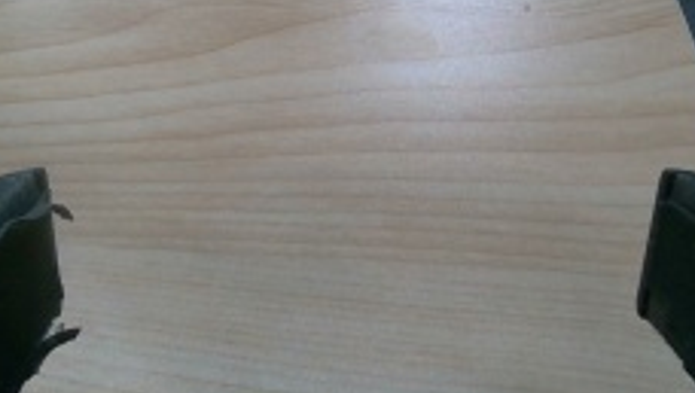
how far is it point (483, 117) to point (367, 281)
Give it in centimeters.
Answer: about 5.3 centimeters
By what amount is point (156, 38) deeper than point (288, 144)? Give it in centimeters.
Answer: about 2.5 centimeters
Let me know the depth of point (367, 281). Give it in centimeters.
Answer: about 13.1 centimeters
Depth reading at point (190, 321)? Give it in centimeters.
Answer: about 12.6 centimeters
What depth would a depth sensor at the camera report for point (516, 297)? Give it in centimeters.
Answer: about 12.9 centimeters
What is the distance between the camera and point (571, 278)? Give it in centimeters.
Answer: about 13.2 centimeters
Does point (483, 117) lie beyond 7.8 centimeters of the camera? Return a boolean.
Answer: true
